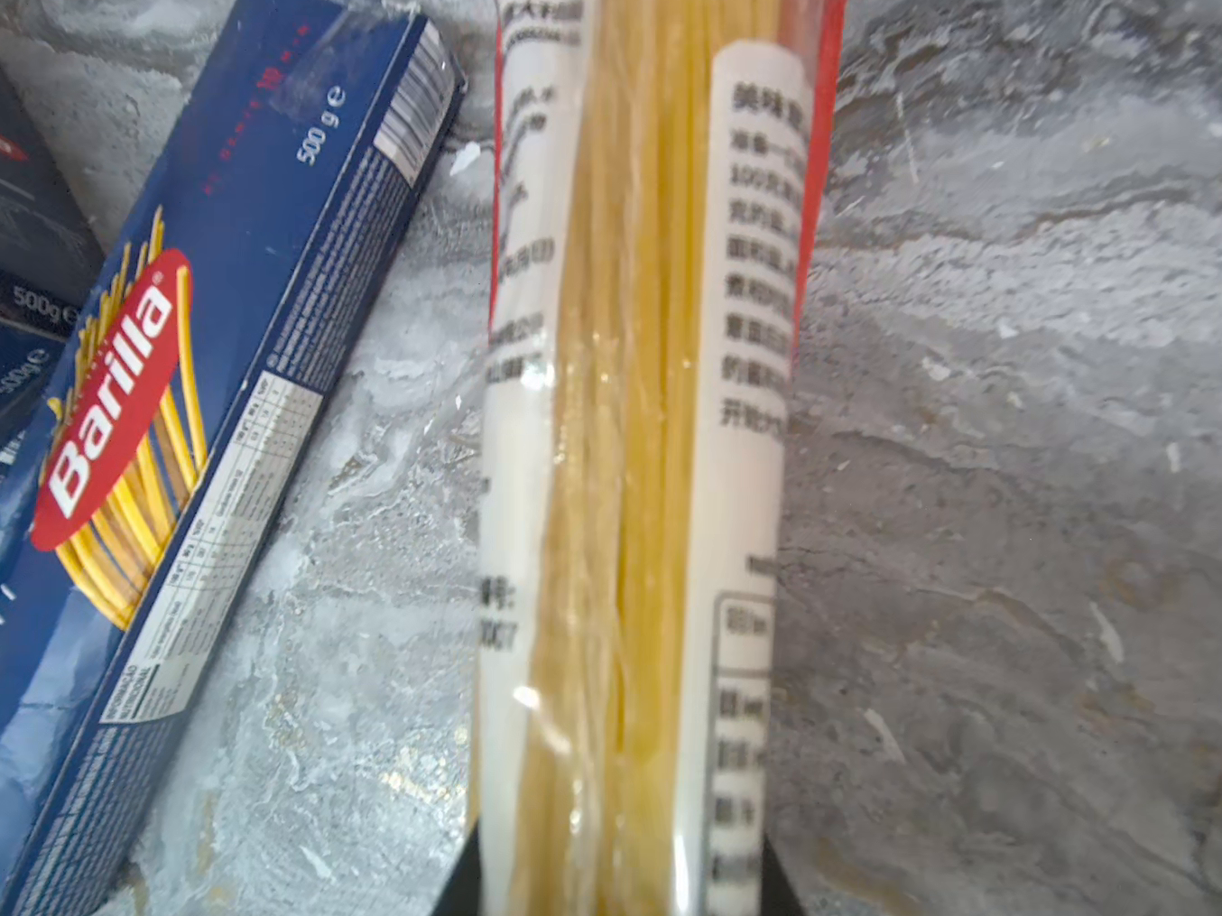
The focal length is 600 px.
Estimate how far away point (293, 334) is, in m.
0.17
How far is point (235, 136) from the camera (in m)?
0.17
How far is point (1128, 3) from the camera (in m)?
0.16
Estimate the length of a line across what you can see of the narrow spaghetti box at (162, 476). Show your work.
True size ~ 7.4 cm
Edges: (34, 417), (268, 526)
Size in the image = sqrt((268 - 34)**2 + (526 - 417)**2) = 258 px
